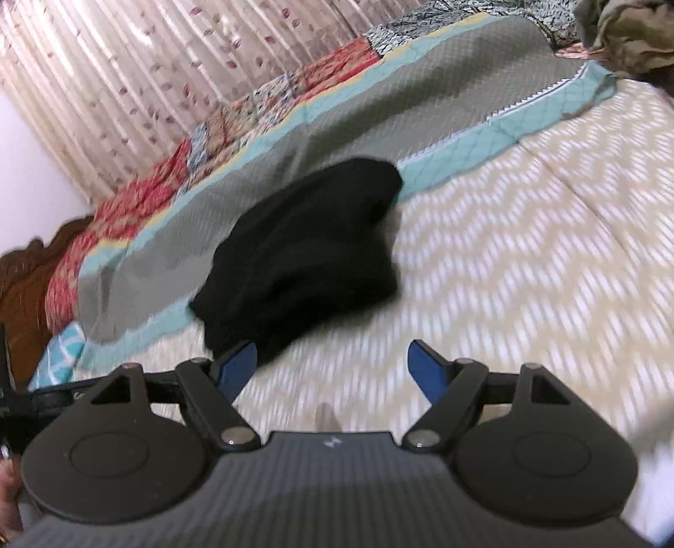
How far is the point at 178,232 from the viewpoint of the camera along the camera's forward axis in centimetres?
55.2

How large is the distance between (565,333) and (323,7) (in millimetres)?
1259

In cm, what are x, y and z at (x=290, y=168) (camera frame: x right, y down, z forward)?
(-6.6, -15.7, 44.9)

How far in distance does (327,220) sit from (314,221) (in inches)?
0.48

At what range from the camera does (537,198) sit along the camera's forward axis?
16.8 cm

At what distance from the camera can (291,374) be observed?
20.7cm

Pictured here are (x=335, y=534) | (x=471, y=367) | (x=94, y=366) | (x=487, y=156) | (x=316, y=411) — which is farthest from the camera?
(x=94, y=366)

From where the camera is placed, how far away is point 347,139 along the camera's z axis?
414mm

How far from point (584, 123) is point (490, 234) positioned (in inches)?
5.70

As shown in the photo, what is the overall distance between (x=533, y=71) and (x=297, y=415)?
1.427 feet

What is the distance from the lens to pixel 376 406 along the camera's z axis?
0.488ft

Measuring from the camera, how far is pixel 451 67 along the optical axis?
33.3cm

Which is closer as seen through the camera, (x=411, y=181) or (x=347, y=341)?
(x=347, y=341)

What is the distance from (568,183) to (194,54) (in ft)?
4.253

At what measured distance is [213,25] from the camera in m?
0.845

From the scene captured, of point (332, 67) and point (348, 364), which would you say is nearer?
point (348, 364)

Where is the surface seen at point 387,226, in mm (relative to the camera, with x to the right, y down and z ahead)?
(42, -37, 245)

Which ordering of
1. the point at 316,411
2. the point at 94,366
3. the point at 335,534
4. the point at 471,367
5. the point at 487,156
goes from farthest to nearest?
the point at 94,366
the point at 487,156
the point at 316,411
the point at 471,367
the point at 335,534

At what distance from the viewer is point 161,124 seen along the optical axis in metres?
1.065

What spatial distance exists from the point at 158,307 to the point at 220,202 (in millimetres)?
236

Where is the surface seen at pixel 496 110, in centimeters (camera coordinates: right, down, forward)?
(16.7, -16.8, 26.1)

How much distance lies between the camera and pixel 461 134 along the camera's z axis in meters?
0.270

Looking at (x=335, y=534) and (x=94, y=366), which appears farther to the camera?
(x=94, y=366)
